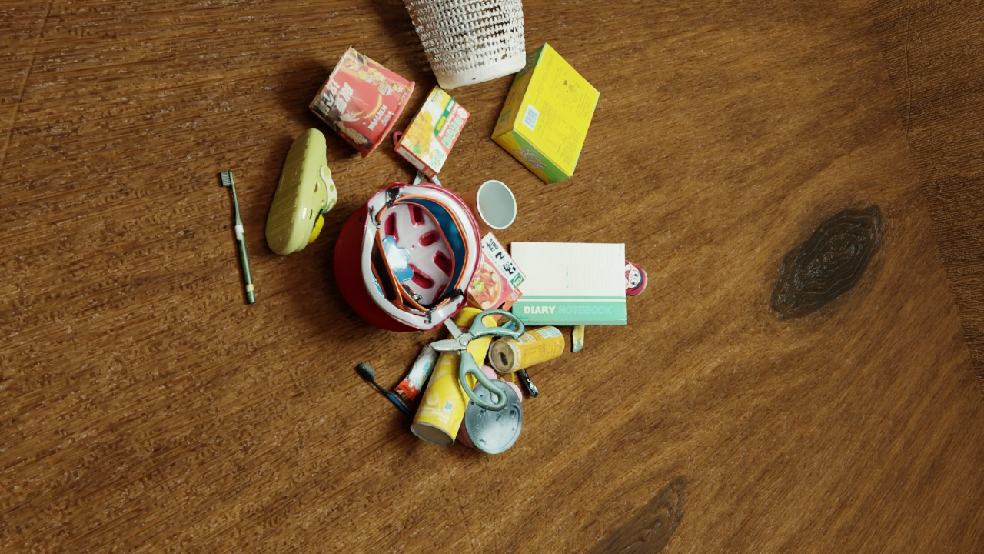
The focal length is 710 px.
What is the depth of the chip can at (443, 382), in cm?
109.4
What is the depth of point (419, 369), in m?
1.085
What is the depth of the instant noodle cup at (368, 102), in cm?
104.1
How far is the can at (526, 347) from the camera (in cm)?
118.8
